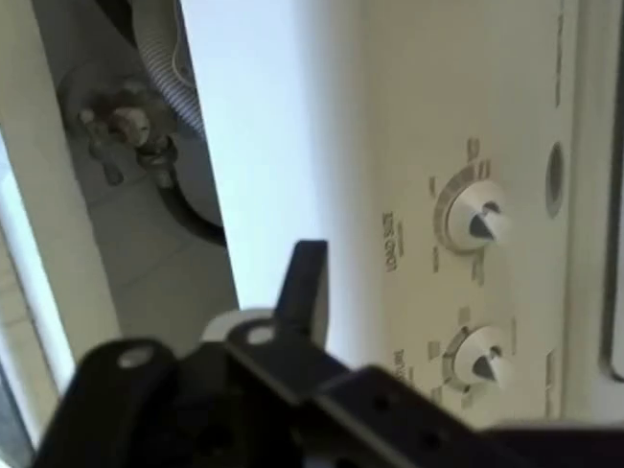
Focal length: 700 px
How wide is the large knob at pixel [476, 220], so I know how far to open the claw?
Roughly 3.4cm
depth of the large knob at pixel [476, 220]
Roughly 37.2cm
